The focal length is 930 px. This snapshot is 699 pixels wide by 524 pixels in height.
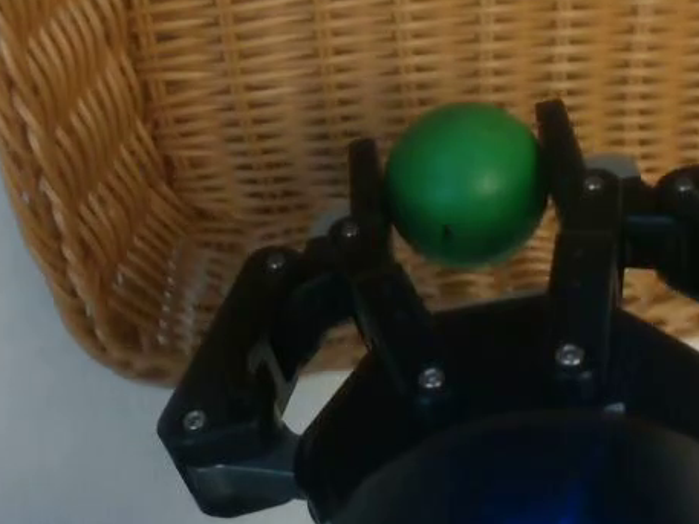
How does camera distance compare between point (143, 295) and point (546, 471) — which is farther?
point (143, 295)

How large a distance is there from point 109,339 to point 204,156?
0.227 ft

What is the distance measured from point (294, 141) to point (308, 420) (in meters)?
0.127

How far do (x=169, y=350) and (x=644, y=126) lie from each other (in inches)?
6.82

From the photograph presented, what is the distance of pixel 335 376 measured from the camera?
0.374 metres

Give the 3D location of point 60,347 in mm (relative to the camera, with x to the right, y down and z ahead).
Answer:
(-112, 33, 360)

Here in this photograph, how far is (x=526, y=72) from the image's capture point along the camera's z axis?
0.989ft

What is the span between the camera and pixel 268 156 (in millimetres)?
311

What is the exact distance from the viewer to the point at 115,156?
0.291 metres

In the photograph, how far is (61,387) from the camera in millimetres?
368

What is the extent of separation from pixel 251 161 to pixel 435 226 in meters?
0.123

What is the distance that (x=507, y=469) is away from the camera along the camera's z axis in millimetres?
117

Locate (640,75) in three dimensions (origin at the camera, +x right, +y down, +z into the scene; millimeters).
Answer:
(94, -60, 304)

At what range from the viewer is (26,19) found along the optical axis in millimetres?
247

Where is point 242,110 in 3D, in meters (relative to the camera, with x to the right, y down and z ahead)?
(-0.035, -0.049, 0.303)

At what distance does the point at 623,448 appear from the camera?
118 mm

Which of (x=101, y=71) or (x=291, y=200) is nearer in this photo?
(x=101, y=71)

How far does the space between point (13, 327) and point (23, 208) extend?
10.9cm

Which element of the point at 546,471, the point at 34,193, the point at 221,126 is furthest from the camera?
the point at 221,126

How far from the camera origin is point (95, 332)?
0.929 feet

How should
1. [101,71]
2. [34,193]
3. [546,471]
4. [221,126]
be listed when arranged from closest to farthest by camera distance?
[546,471] → [34,193] → [101,71] → [221,126]

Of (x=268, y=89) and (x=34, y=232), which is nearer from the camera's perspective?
(x=34, y=232)
